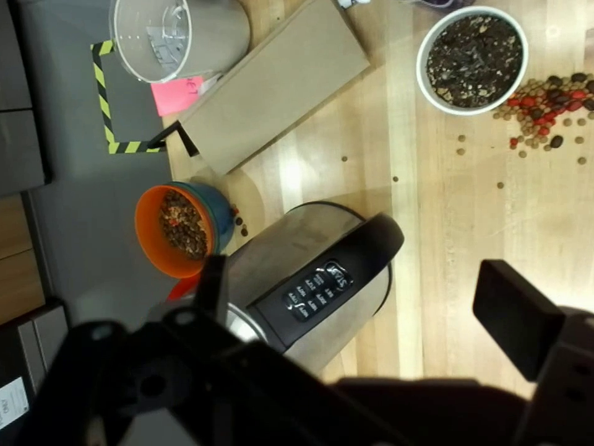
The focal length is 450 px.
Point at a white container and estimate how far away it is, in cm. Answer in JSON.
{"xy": [191, 42], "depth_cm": 40.7}
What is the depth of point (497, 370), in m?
0.47
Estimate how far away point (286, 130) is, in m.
0.52
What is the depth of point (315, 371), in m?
0.40
